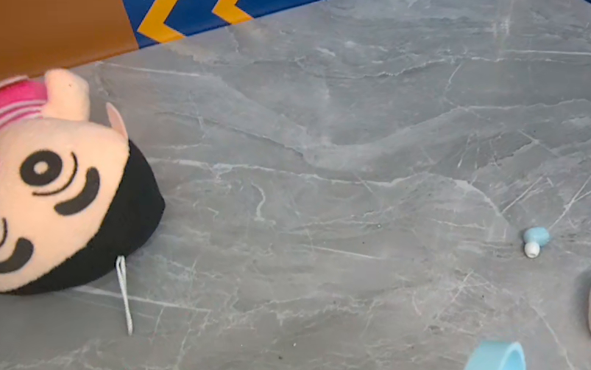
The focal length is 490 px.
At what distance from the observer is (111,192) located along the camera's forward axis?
348mm

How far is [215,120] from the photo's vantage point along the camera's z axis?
0.51m

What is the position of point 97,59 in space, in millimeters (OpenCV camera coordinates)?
(-198, -122, 617)

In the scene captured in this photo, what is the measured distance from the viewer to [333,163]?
1.501 feet

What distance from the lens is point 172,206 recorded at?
442 mm

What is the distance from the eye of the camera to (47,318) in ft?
1.26

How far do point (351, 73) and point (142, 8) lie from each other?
0.762 ft

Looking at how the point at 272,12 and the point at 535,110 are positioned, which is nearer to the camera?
the point at 535,110

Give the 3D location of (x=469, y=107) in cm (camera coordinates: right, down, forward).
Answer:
(18.1, -7.6, 49.6)

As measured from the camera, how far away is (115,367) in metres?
0.35

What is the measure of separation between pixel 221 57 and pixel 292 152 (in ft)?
0.53

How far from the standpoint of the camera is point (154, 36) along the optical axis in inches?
24.79

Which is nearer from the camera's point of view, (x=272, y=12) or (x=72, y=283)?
(x=72, y=283)

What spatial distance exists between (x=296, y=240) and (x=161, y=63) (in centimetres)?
27.0

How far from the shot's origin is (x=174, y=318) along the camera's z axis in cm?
37.0

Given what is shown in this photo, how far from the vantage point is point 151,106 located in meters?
0.53

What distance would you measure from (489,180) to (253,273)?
0.22m

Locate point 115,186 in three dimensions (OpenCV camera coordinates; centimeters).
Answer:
(-10.4, 0.3, 35.0)

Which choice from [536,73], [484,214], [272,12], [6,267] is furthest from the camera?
[272,12]

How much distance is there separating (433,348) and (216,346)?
0.15 metres

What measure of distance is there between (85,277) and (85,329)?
3.3cm

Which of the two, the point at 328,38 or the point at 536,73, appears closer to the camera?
the point at 536,73

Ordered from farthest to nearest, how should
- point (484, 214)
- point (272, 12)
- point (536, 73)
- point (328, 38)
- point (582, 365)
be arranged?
point (272, 12) > point (328, 38) > point (536, 73) > point (484, 214) > point (582, 365)
